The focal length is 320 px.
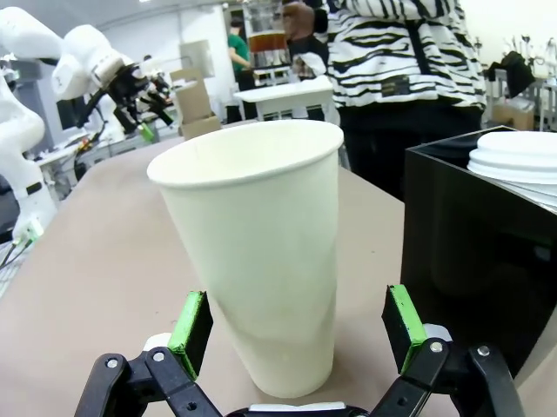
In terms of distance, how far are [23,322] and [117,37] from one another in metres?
6.819

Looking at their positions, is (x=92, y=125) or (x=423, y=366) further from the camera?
(x=92, y=125)

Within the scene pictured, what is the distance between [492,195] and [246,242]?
0.107 m

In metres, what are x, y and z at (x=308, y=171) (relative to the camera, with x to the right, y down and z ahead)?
(0.010, -0.015, 0.106)

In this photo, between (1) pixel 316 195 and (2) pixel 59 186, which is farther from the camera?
(2) pixel 59 186

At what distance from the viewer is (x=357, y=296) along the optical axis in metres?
0.265

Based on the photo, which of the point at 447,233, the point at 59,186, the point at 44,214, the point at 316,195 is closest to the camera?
the point at 316,195

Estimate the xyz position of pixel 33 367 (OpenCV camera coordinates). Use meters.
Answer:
(-0.247, 0.153, 0.222)

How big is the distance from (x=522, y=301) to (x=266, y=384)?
15.4cm

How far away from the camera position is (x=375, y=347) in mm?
213

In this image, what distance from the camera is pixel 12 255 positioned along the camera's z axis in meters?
0.703

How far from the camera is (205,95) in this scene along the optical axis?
2.505ft

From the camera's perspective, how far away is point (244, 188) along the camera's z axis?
0.100 metres

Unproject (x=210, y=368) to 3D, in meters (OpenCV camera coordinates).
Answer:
(-0.053, 0.118, 0.219)

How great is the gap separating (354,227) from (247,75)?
477.1 centimetres

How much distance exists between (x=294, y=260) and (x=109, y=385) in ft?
0.269

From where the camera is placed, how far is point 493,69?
3.396 metres

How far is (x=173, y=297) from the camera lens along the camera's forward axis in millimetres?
301

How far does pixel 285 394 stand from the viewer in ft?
0.605

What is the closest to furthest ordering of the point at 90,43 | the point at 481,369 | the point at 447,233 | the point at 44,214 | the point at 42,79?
the point at 481,369
the point at 447,233
the point at 90,43
the point at 44,214
the point at 42,79

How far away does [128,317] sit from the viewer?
28.2 centimetres

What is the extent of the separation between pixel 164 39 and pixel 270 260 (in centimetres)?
690.9
